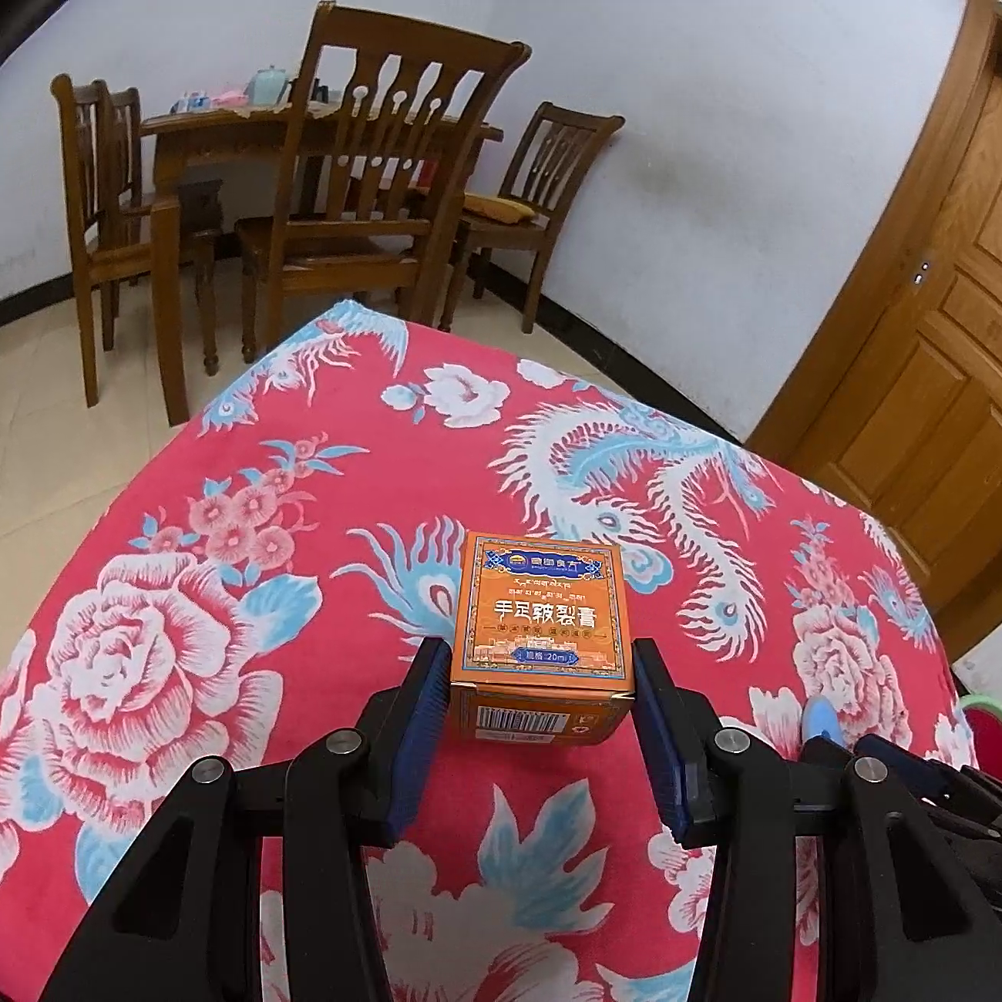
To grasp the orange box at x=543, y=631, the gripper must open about 1.7 inches.
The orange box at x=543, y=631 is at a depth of 4.5 inches.
